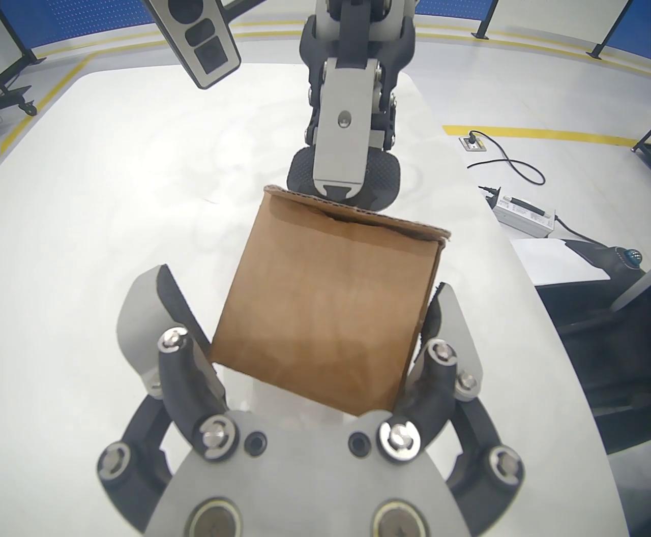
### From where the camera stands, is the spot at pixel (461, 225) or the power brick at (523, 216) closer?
spot at pixel (461, 225)

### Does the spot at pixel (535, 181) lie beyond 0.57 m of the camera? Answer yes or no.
Yes.

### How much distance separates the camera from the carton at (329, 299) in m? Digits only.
0.105

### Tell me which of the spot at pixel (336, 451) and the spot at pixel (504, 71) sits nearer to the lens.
spot at pixel (336, 451)

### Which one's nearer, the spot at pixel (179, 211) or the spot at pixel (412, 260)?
spot at pixel (412, 260)

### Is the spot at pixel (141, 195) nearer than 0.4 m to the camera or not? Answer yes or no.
Yes.

